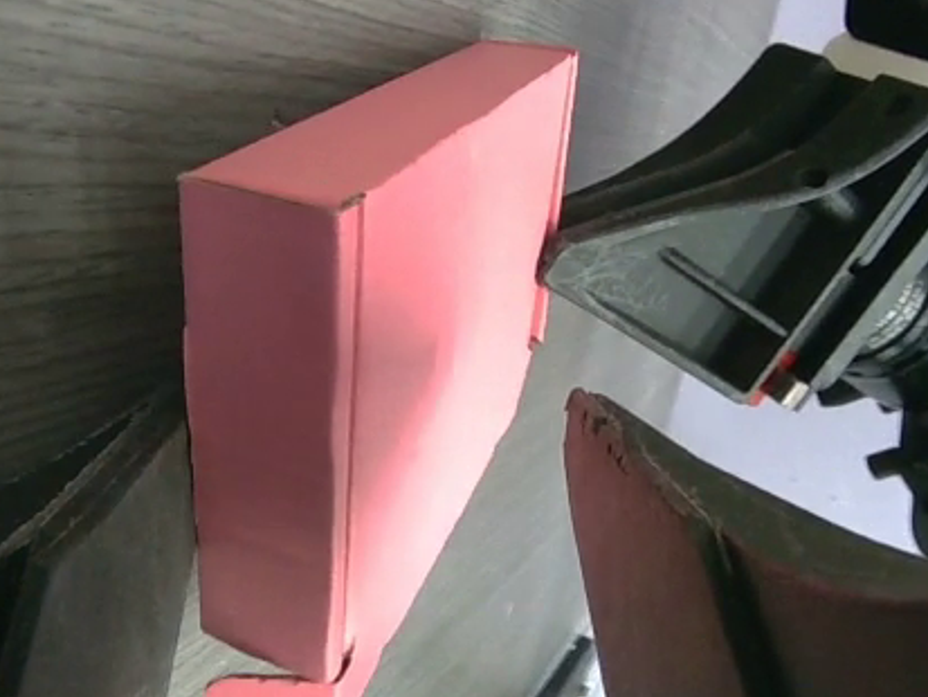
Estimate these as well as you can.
What's the straight-line gap from fingertip to the pink box at x=367, y=302? In m, please. Digits only.
0.039
